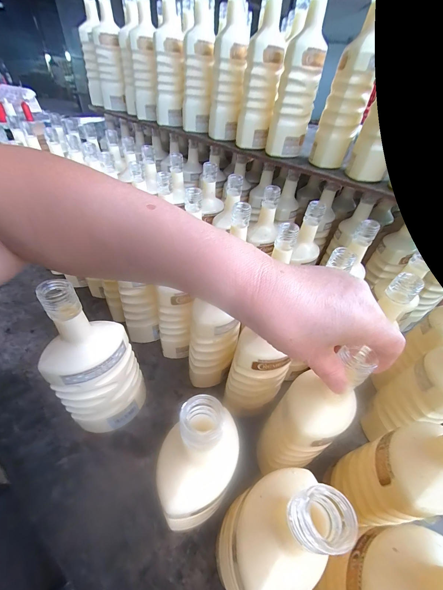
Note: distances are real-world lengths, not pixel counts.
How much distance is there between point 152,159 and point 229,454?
2.187 feet

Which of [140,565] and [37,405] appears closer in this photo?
[140,565]

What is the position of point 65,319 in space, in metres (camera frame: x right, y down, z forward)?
(-0.156, 0.029, 0.244)

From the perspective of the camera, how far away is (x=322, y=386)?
0.245 meters

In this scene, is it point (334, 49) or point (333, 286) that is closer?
point (333, 286)

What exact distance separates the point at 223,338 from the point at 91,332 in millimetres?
176

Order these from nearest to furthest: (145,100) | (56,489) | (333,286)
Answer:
1. (333,286)
2. (56,489)
3. (145,100)

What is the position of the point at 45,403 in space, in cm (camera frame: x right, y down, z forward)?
(-29.7, 19.1, 38.9)

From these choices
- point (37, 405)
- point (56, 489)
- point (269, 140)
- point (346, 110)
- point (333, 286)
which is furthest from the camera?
point (269, 140)

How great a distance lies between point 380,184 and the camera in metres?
0.523

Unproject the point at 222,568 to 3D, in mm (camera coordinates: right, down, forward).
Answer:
(1, 292, 219)

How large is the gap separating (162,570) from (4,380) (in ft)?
1.278

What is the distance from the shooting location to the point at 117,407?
332 mm

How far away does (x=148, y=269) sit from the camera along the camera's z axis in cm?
19.2

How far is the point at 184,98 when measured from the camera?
70.3 cm

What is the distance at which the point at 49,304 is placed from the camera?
0.238 m

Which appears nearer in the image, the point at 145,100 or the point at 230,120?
the point at 230,120

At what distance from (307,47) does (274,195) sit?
25.5 cm

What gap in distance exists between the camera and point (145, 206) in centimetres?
18.4

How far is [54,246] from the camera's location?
0.618 ft

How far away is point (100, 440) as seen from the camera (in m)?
0.353

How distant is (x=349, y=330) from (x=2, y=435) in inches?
19.20

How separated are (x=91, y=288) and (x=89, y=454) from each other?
14.34 inches
